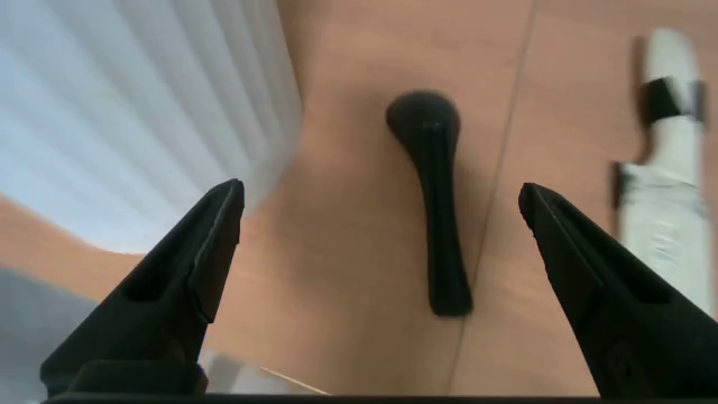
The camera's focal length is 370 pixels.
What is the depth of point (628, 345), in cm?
7.4
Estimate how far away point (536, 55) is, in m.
0.319
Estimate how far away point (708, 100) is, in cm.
29.9
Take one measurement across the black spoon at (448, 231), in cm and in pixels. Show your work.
Actual size ≈ 15.2 cm
Endpoints: (415, 90), (468, 313)
Size in pixels = √((468 − 415)² + (313 − 90)²) = 229 px
